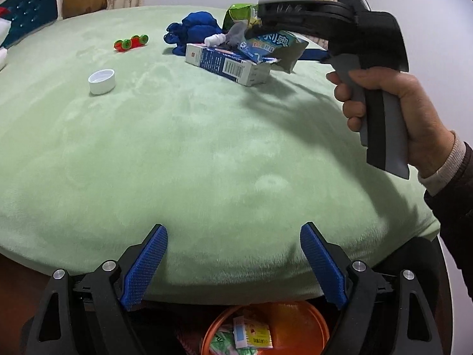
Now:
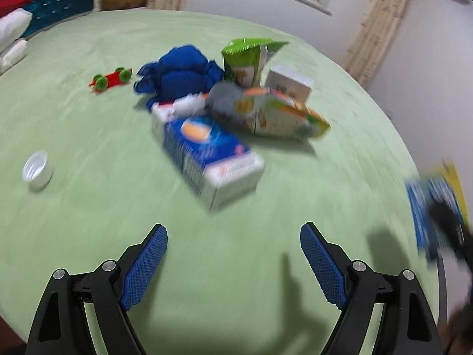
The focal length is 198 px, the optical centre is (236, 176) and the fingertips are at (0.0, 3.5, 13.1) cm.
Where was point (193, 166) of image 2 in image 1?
[231, 64]
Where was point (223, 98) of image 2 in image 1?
[237, 34]
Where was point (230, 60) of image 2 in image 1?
[235, 15]
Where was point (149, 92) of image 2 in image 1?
[176, 41]
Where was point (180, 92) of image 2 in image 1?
[203, 37]
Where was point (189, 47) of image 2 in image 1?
[203, 12]
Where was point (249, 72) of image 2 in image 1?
[245, 22]
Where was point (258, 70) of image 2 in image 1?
[251, 21]
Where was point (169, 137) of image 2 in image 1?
[206, 57]
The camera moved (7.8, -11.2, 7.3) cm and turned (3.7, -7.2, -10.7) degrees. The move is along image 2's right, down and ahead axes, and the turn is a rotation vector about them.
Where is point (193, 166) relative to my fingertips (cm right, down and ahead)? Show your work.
In image 1: (231, 64)
Lens distortion: too large to triangulate
Depth ≈ 14.6 cm
Right of the camera = (x - centre x) · depth / focal length = (193 - 236) · 14.6 / 198 = -3.2 cm
Down from the camera = (y - centre y) · depth / focal length = (166 - 176) · 14.6 / 198 = -0.7 cm
Offset = (right, down, depth) - fingertips = (-3.2, -0.7, 14.6) - (0.0, 3.5, 13.1) = (-3.2, -4.2, 1.5) cm
Is that point where the fingertips would close? no
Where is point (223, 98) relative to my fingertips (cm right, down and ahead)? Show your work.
In image 1: (237, 34)
Lens distortion: too large to triangulate
Depth ≈ 16.5 cm
Right of the camera ≈ -1.1 cm
Down from the camera ≈ -6.9 cm
Offset = (right, down, depth) - fingertips = (-1.1, -6.9, 16.5) - (0.0, 3.5, 13.1) = (-1.1, -10.4, 3.4) cm
Is that point where the fingertips would close? no
